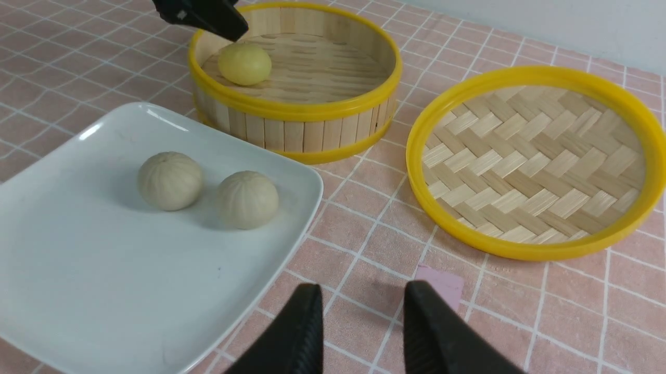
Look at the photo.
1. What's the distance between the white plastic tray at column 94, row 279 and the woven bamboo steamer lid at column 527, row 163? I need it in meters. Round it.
0.39
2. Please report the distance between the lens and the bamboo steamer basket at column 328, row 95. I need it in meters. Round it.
0.51
